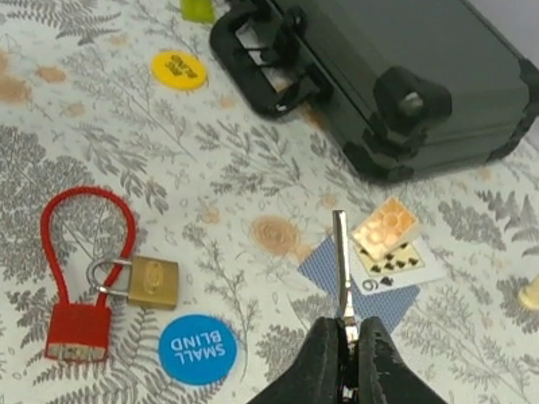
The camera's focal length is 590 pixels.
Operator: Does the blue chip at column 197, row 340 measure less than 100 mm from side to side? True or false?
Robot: True
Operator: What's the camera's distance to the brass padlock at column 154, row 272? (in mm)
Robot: 390
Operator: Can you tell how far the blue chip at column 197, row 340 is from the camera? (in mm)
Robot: 380
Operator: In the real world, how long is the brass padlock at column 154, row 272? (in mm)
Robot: 59
